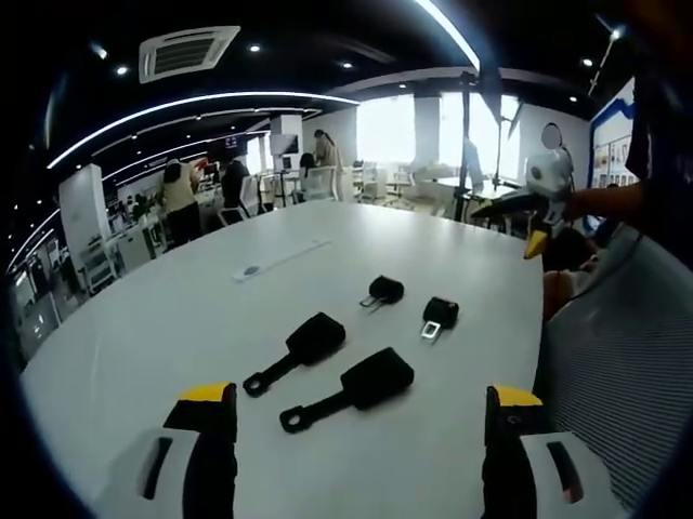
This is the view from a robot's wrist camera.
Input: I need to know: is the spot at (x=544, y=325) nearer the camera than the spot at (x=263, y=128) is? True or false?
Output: True
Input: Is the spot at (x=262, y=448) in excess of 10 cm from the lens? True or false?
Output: True
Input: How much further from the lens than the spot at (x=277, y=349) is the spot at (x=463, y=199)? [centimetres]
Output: 65.9 cm
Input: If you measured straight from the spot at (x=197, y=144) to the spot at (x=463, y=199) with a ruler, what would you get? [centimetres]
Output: 664.4 cm
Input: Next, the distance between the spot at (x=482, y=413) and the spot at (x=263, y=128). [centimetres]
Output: 670.5 cm
